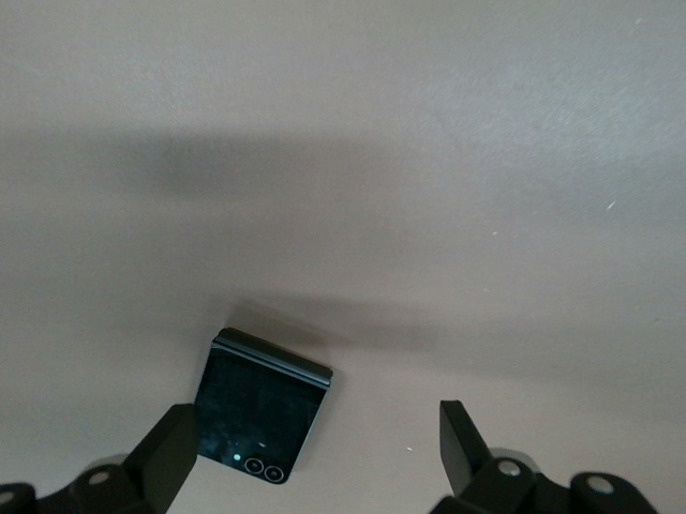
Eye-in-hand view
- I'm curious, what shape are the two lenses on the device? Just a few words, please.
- Round, like small circles.
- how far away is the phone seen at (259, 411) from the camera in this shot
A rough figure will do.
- I'd estimate 24cm.
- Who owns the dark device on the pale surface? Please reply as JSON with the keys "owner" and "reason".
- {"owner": null, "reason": "The photo doesn't show who the device belongs to."}
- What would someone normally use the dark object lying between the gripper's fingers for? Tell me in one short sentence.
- It looks like a folding phone, normally used for calls, messages and taking photos.
